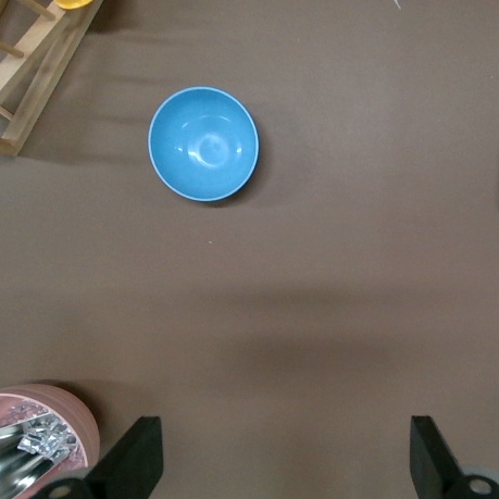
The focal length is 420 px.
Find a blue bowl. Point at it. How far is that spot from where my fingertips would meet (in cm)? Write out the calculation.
Where the fingertips would meet: pixel (287, 424), depth ≈ 16.4 cm
Blue bowl: pixel (203, 135), depth ≈ 54.4 cm
Forward = object depth - fingertip depth = 54.4 - 16.4 = 38.0 cm
Right of the fingertips ≈ -13.3 cm
Down from the fingertips ≈ -23.1 cm
Distance = sqrt(forward^2 + right^2 + down^2) = sqrt(38.0^2 + (-13.3)^2 + (-23.1)^2) = 46.4 cm
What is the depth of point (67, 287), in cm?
59.4
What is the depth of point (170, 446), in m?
0.63
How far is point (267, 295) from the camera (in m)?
0.59
